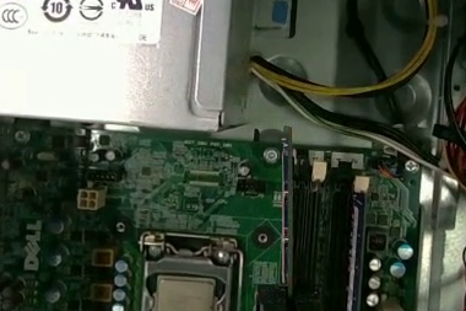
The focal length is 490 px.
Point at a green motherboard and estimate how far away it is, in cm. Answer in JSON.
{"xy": [108, 245], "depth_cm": 25.3}
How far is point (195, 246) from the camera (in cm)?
25.2
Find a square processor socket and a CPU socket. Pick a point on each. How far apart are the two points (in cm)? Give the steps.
Square processor socket: pixel (184, 305), depth ≈ 24.8 cm
CPU socket: pixel (193, 269), depth ≈ 24.9 cm
Gap across the image ≈ 1.8 cm
Depth gap = 24.9 - 24.8 = 0.1 cm
Total distance = √(gap across the image² + depth gap²) = √(1.8² + 0.1²) = 1.8 cm
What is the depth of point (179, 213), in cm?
25.4
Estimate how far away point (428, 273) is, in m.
0.254
